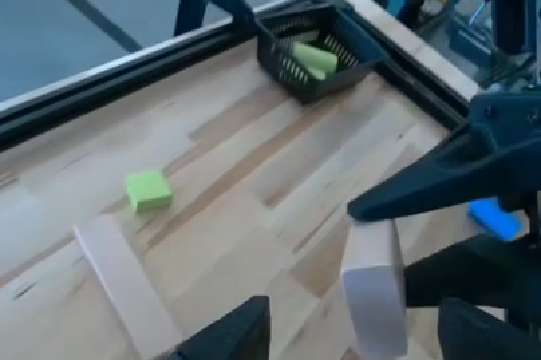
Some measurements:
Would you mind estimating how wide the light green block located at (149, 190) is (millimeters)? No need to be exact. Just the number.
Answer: 35
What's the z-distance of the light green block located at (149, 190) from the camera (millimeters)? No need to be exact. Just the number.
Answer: 370
